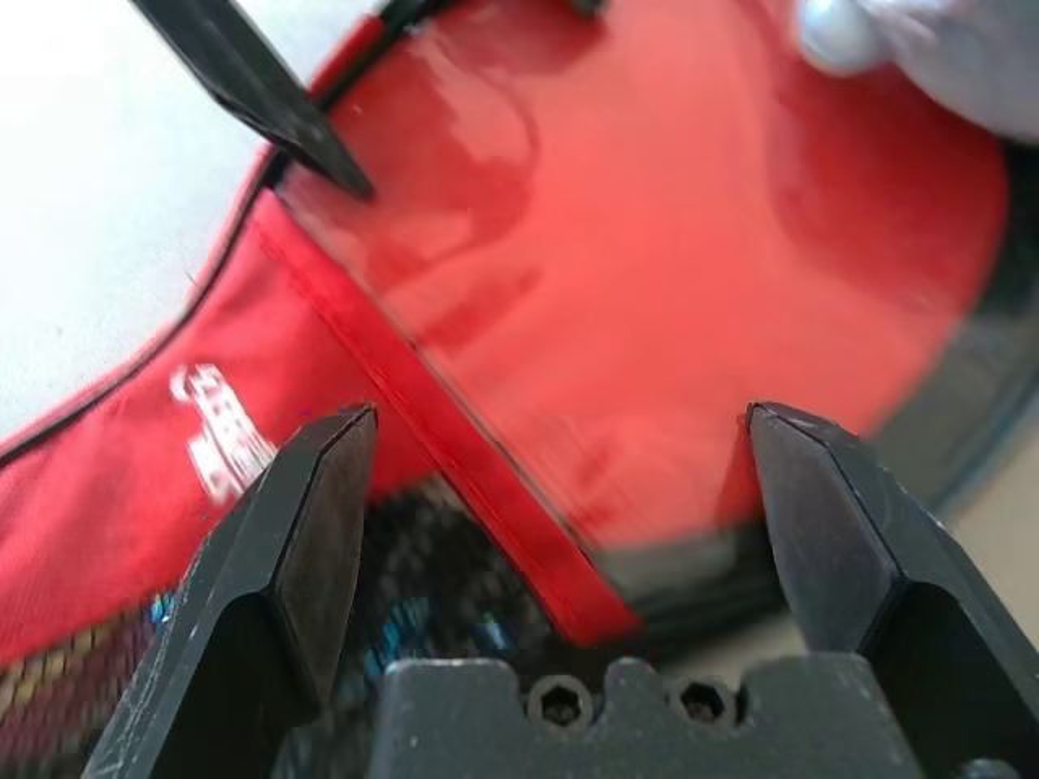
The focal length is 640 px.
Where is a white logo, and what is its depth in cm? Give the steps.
Pixel: (229, 453)
Edge pixels: (187, 447), (242, 407)
Size in the image = √((242 − 187)² + (447 − 407)²) = 68 px
Real size ≈ 1.4 cm
Distance from the camera = focal length × real size ÷ size in the image = 640 × 1.4 ÷ 68 = 13.2 cm
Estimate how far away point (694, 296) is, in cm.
13.8
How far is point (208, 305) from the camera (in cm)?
15.4
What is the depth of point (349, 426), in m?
0.111
